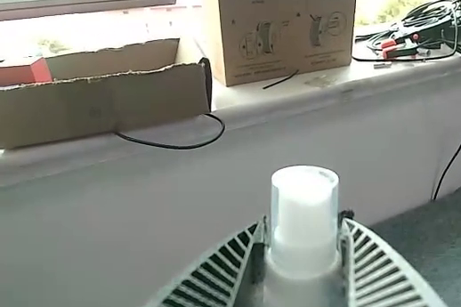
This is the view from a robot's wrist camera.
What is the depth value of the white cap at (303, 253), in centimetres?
I'd estimate 12.0 centimetres.

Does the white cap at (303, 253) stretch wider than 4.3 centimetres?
Nope

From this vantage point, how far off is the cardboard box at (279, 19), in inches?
Approximately 18.8 inches.

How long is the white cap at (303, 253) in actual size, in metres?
Looks like 0.035 metres.

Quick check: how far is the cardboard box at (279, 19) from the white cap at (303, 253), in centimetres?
I get 41.2 centimetres.

